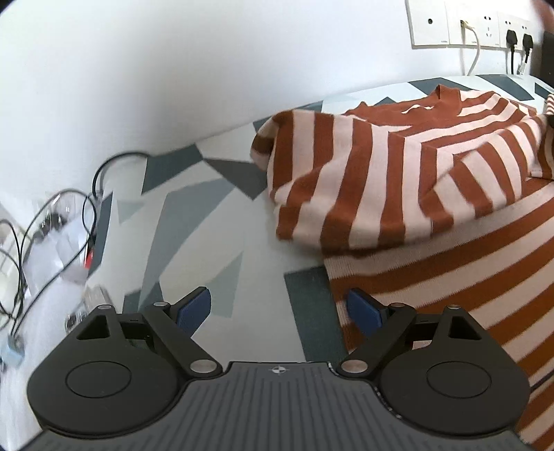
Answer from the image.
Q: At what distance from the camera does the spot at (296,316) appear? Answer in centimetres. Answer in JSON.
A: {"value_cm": 16.2}
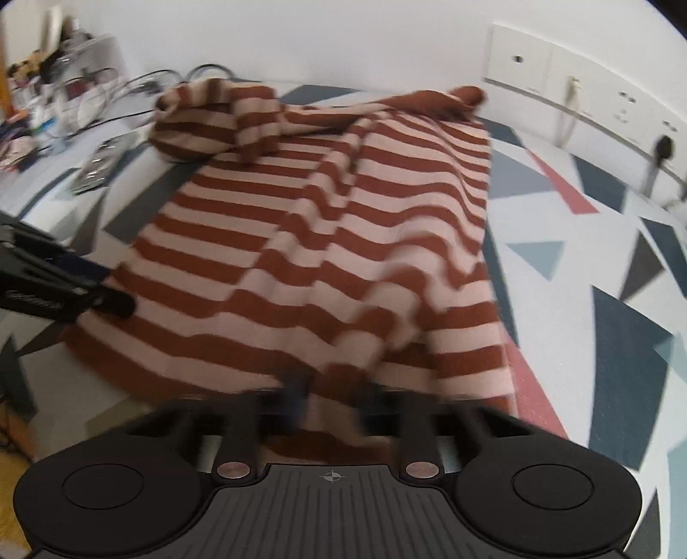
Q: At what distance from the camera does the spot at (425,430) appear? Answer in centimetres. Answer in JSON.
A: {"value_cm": 7.1}
